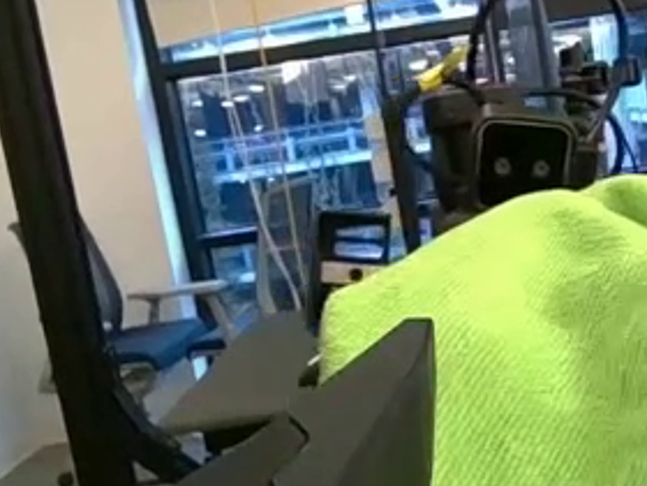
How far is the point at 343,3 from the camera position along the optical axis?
11.498 ft

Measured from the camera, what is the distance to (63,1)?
11.598 feet

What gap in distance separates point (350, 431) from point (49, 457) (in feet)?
12.277

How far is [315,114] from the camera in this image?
3663mm

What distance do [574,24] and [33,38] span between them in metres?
2.994

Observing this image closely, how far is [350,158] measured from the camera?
365.0 cm

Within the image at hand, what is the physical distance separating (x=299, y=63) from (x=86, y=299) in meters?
3.099

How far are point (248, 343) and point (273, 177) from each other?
232.5cm

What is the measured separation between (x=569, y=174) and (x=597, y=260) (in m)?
0.146

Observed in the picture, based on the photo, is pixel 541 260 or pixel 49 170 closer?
pixel 541 260

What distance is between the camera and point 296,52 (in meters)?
3.616

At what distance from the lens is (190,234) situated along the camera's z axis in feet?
12.752

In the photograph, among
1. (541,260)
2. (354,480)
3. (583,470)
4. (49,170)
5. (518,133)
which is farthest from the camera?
(49,170)

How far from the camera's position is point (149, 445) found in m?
0.676

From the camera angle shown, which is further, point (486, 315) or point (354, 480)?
point (486, 315)

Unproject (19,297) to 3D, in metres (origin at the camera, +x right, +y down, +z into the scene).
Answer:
(-1.227, 0.222, 3.453)

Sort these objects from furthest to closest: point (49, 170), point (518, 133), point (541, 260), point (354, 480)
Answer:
1. point (49, 170)
2. point (518, 133)
3. point (541, 260)
4. point (354, 480)

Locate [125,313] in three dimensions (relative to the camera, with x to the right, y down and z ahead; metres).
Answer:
(-0.840, 0.308, 3.576)

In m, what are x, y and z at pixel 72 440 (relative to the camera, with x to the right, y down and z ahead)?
(-0.200, 0.162, 0.678)

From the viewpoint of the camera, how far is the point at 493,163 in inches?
13.31

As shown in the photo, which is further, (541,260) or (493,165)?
(493,165)

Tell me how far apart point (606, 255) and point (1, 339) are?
346.8cm

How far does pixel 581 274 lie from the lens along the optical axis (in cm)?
19.8
